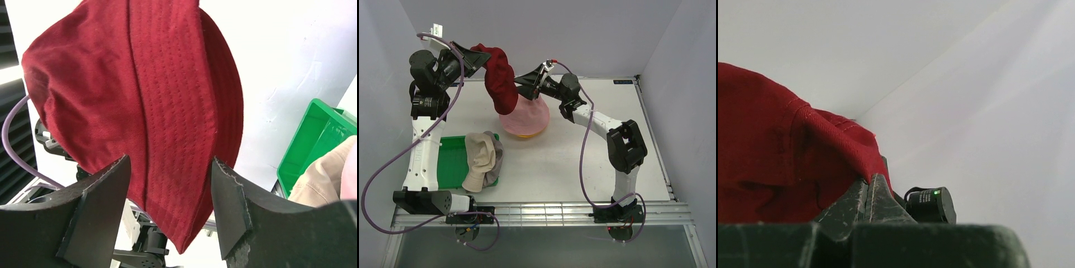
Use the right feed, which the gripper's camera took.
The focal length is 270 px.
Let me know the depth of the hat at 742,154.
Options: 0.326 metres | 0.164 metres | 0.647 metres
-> 0.164 metres
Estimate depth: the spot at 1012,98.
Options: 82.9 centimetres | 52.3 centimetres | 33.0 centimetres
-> 82.9 centimetres
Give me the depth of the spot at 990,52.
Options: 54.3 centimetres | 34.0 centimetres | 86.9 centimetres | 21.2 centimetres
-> 86.9 centimetres
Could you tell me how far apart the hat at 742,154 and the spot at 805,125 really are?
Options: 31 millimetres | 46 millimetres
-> 46 millimetres
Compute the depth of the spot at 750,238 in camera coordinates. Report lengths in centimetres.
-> 3.2 centimetres
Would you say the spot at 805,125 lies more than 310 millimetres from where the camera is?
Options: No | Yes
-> No
